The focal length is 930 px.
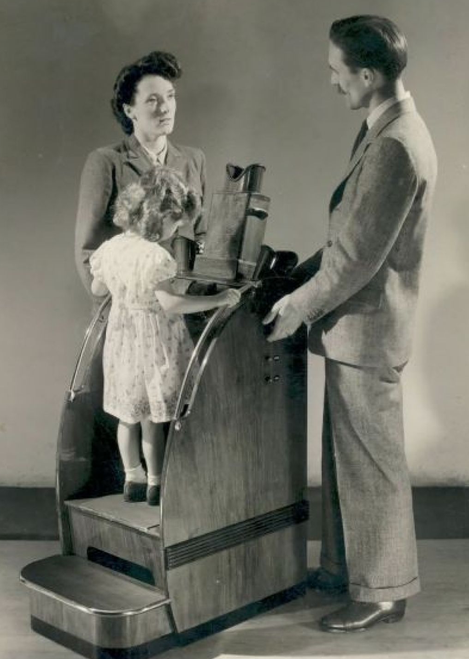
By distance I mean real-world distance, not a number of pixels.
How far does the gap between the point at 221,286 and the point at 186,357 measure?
0.95ft

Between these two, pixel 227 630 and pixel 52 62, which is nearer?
pixel 227 630

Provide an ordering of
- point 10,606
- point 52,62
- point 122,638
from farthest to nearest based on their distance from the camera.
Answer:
point 52,62 > point 10,606 > point 122,638

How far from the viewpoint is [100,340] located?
135 inches

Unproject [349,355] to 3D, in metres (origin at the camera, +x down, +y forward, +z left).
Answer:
(0.09, 3.20, -0.40)

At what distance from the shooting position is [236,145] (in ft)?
13.9

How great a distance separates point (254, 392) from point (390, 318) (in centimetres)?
54

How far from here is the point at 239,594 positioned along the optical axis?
3298 mm

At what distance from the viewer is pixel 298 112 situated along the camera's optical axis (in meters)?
4.21

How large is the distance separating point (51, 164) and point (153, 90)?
946 mm

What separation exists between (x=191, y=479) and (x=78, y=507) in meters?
0.53

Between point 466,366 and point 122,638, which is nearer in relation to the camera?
point 122,638

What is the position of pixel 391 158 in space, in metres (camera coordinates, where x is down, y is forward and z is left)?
(-0.56, 3.03, -0.51)

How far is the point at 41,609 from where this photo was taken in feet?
10.6

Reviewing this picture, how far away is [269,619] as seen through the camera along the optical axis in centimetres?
340

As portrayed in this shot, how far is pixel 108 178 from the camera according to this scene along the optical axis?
3.62 m

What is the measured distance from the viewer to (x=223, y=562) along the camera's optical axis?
321cm

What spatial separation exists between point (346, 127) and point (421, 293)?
2.81ft

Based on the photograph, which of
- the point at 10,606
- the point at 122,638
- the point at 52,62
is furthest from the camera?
the point at 52,62

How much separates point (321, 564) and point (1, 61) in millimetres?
2614

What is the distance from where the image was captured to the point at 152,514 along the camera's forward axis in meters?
3.21

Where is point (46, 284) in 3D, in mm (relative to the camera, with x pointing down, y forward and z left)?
(-215, 4399, 893)

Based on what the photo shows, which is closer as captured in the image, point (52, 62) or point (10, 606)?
point (10, 606)
